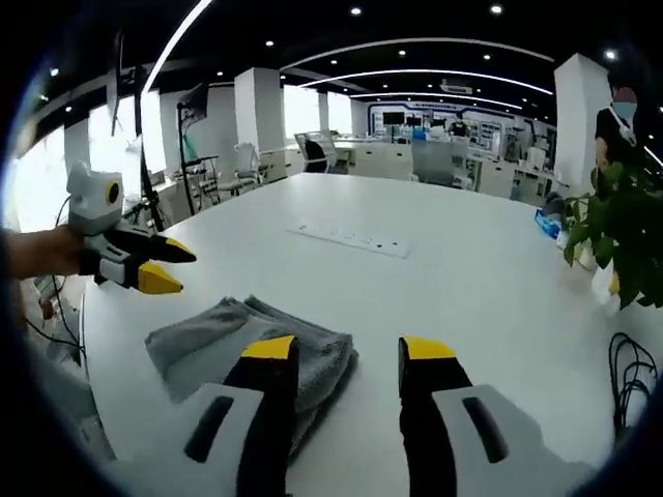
the towel at pixel <238, 337> observed depth - 0.21 m
the long white power strip at pixel <347, 238> observed depth - 0.46 m
the surface at <188, 153> observed depth - 1.42 m
